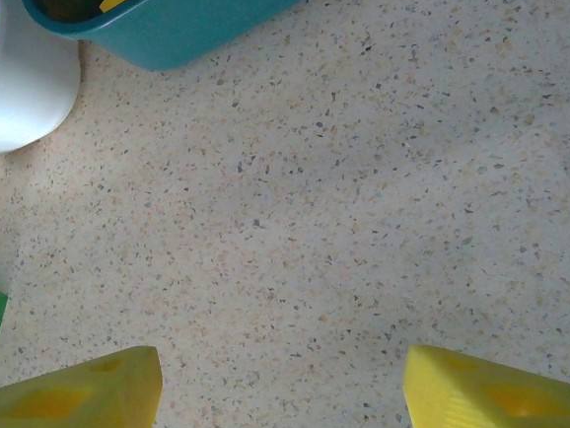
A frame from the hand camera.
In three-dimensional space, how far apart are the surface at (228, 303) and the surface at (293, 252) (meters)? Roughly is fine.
0.04 meters
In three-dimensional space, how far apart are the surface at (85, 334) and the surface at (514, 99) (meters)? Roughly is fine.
0.26 meters
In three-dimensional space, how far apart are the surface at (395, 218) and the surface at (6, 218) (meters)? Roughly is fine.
0.27 meters
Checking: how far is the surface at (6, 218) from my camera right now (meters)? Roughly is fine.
0.27 meters
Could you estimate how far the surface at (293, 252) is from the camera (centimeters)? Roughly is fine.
19 centimeters
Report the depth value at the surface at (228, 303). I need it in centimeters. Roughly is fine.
20 centimeters
